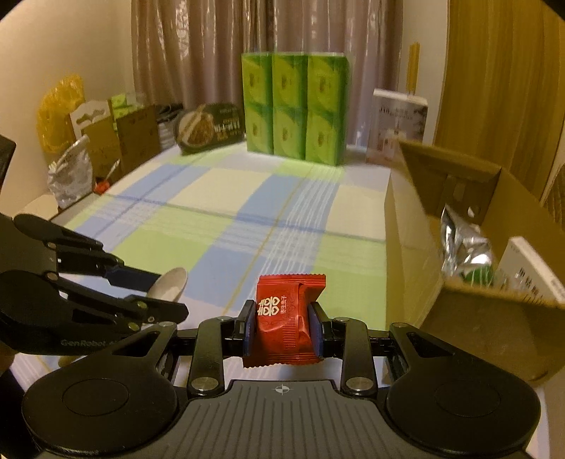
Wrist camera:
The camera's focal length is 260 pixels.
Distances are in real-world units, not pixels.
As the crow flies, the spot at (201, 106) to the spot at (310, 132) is 30.2 cm.
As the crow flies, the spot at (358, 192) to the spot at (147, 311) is 42.9 cm.
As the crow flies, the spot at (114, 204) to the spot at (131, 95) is 115.6 cm.
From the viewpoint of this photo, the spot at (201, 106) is 60.6 cm away.
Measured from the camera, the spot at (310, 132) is 55.4 cm away.
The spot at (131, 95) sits 114.8 cm from the camera.
